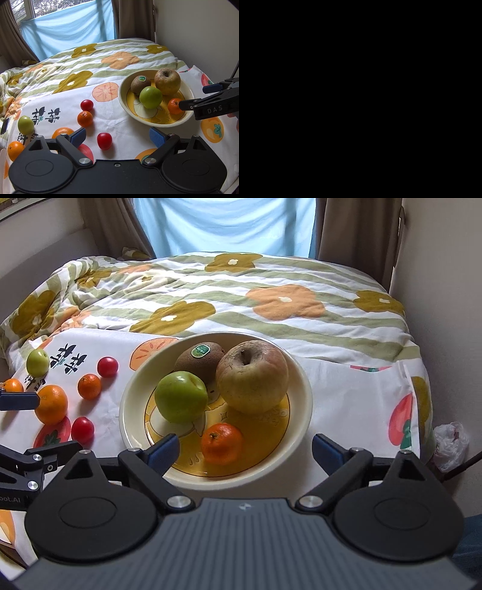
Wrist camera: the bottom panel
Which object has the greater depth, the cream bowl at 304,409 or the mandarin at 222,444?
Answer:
The cream bowl
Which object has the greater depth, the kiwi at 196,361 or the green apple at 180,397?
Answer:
The kiwi
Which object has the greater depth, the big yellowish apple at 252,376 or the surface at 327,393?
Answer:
The surface at 327,393
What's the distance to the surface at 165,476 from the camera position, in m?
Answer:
0.16 m
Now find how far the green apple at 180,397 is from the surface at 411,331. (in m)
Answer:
1.10 m
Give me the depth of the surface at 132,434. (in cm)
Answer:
20 cm
